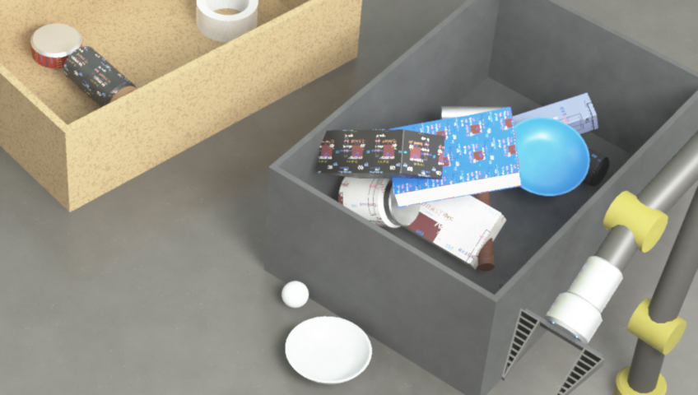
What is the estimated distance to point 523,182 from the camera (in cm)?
304.4

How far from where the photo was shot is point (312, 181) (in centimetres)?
293.0

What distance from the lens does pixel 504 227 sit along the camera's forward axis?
3.06 m

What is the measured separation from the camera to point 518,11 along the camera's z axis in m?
3.17

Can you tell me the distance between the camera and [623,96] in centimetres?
313.0

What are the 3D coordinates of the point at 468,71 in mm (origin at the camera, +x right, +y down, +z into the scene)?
(199, -209, 3223)

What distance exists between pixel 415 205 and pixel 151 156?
441mm

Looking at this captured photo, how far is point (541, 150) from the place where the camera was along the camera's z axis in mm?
3082

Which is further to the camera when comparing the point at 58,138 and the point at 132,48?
the point at 132,48

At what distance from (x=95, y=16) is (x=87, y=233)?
0.51m

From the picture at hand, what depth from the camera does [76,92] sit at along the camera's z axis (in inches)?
126.42

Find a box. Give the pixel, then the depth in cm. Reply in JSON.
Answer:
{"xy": [382, 154], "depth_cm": 280.3}

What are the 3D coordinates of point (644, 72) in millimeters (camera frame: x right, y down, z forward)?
(468, -197, 3071)

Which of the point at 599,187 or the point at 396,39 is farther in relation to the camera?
the point at 396,39

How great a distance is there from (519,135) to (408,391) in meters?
0.50

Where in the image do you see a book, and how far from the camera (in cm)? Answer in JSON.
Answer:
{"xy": [467, 158], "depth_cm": 287.1}

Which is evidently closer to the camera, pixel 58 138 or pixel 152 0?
pixel 58 138

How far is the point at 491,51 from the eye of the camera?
3.26 metres

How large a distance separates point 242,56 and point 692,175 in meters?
0.89
